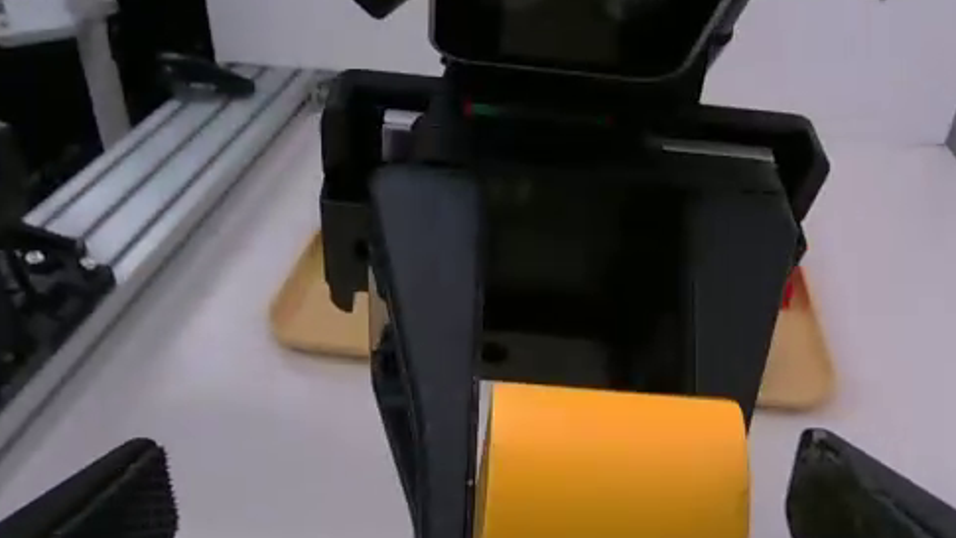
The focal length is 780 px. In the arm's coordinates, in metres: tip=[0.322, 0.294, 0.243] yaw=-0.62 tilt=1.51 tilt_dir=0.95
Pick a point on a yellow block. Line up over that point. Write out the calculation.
Yellow block: at (614, 493)
Spot straight below the gripper: (479, 479)
Error right in the picture ~ 0.015 m
Error up in the picture ~ -0.004 m
Picture right, in the arm's axes = (cos(yaw), sin(yaw)) = (cos(-0.62), sin(-0.62)) = (0.814, -0.581)
Picture up, in the arm's axes = (-sin(yaw), cos(yaw)) = (0.581, 0.814)
Move = error right * picture right + error up * picture up = 0.015 * (0.814, -0.581) + (-0.004) * (0.581, 0.814) = (0.010, -0.012) m
New position = tip + move = (0.322, 0.294) + (0.010, -0.012) = (0.332, 0.282) m
Length of the move = sqrt(0.010**2 + (-0.012)**2) = 0.016 m
Already lined up (within 0.02 m)? 0.016 < 0.02, so yes
